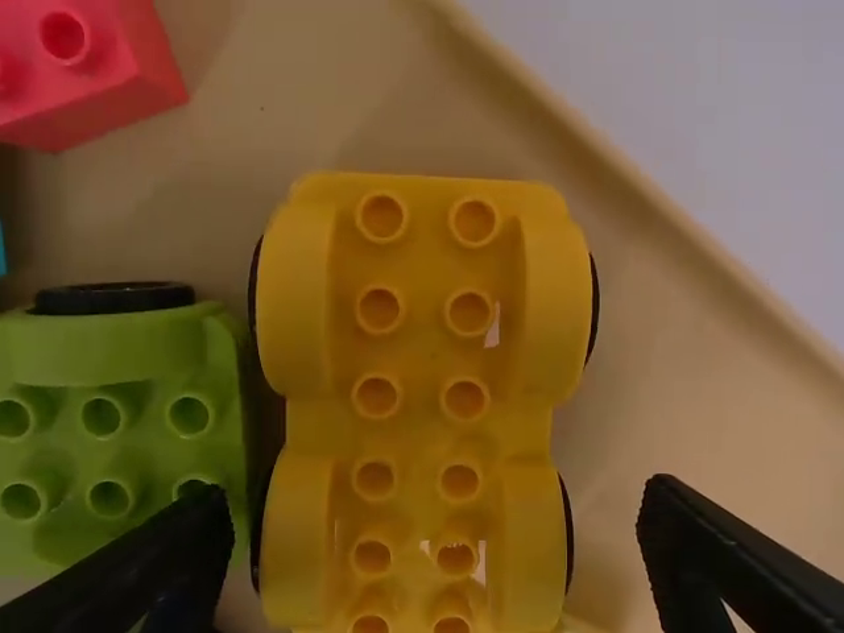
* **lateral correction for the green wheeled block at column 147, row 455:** Left 2 in.
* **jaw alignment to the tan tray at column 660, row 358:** Right 2 in, then up 0 in.
